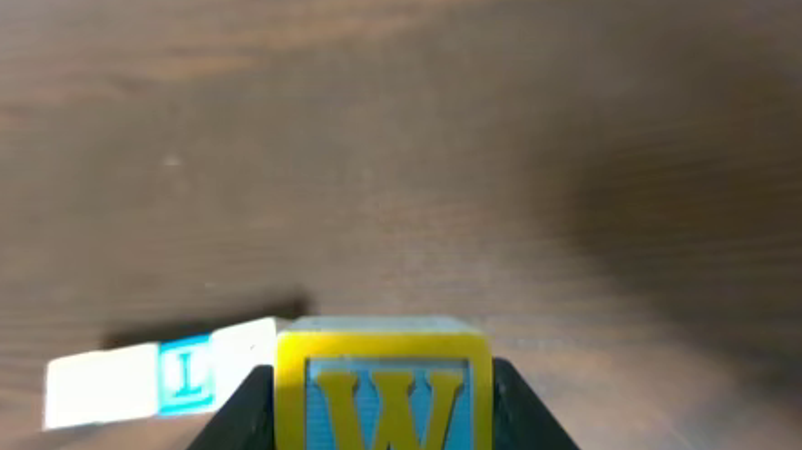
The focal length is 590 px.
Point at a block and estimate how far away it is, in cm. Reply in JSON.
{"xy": [381, 376], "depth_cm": 7.8}
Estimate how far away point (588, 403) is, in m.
0.23
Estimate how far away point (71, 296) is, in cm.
32.4
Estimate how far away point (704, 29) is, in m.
0.26
